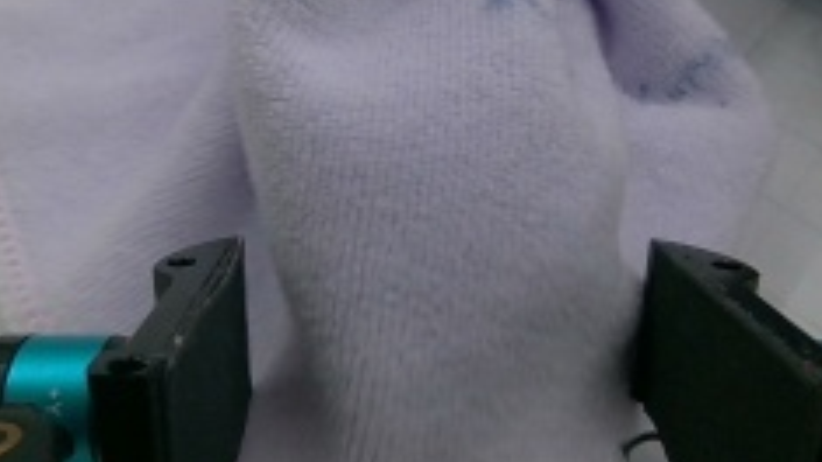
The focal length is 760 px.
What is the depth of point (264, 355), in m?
0.09
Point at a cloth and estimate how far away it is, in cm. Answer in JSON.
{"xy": [369, 57], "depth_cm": 8.6}
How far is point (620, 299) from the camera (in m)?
0.09
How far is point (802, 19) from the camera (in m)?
0.17
